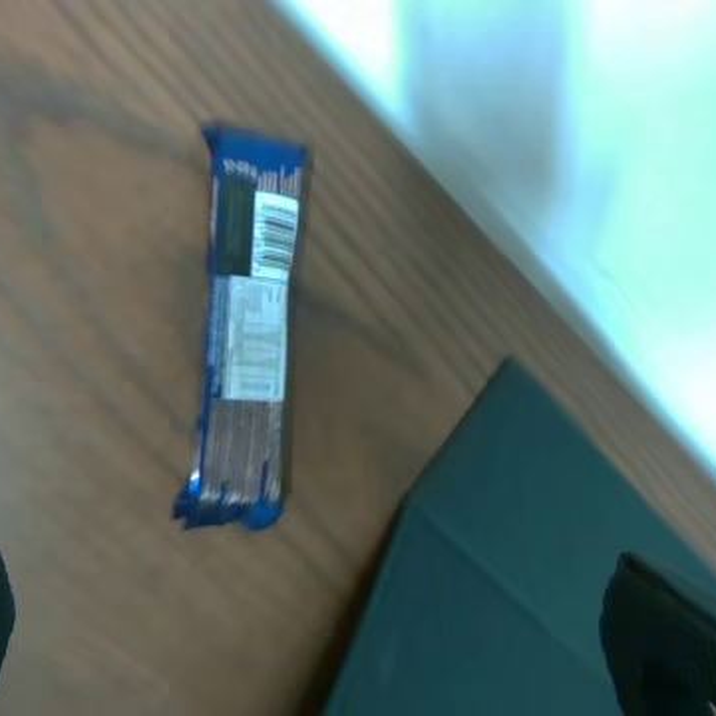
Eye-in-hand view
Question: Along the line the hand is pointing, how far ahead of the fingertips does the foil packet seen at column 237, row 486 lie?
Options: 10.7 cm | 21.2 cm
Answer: 10.7 cm

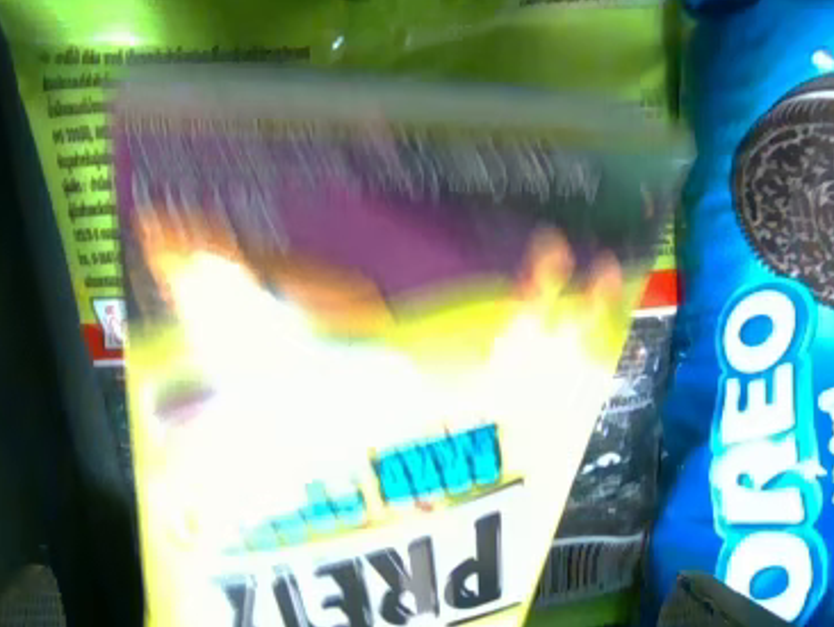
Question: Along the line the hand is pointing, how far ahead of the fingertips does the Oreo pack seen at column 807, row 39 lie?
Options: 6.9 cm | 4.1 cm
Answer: 6.9 cm

